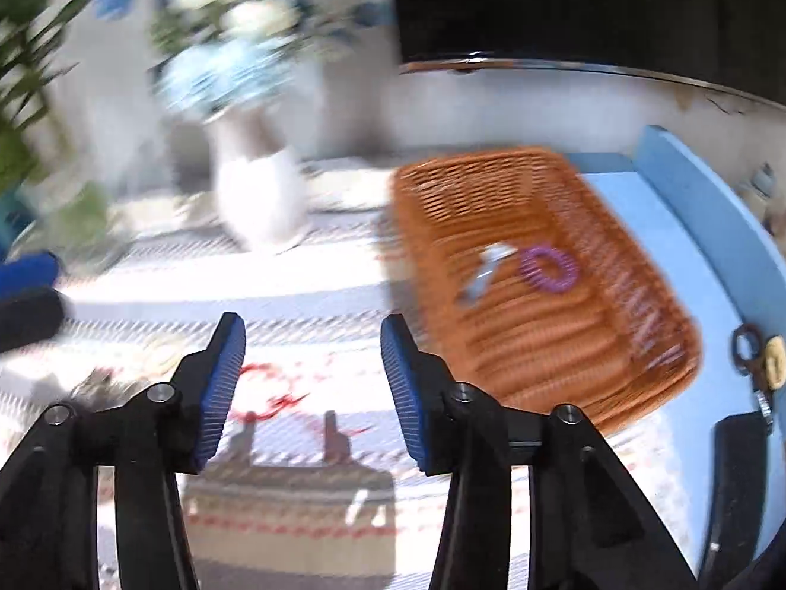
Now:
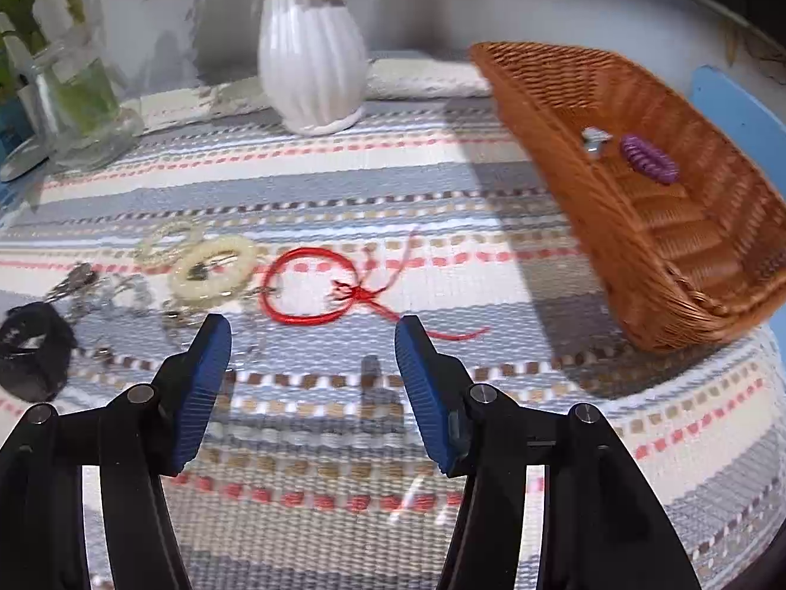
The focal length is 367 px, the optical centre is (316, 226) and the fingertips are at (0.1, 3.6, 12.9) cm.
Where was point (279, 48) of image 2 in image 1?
[231, 191]
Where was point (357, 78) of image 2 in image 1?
[296, 210]
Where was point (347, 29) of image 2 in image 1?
[285, 171]
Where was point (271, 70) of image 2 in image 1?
[227, 208]
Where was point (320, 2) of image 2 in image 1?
[260, 150]
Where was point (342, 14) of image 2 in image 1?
[279, 159]
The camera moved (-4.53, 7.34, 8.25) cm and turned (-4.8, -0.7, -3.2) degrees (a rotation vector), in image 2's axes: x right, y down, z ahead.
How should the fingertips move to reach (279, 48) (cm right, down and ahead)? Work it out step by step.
Same point in image 1: (231, 191)
Lens distortion: too large to triangulate
Depth by eye ≈ 26.0 cm
Right of the camera ≈ -2.9 cm
Down from the camera ≈ -13.8 cm
Offset = (right, down, depth) - fingertips = (-2.9, -13.8, 26.0) - (0.1, 3.6, 12.9) = (-3.0, -17.4, 13.1) cm
Between the fingers? no
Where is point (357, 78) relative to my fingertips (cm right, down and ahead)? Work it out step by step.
Same point in image 1: (296, 210)
Lens distortion: too large to triangulate
Depth by eye ≈ 28.2 cm
Right of the camera ≈ 3.4 cm
Down from the camera ≈ -12.1 cm
Offset = (right, down, depth) - fingertips = (3.4, -12.1, 28.2) - (0.1, 3.6, 12.9) = (3.3, -15.7, 15.3) cm
Between the fingers? no
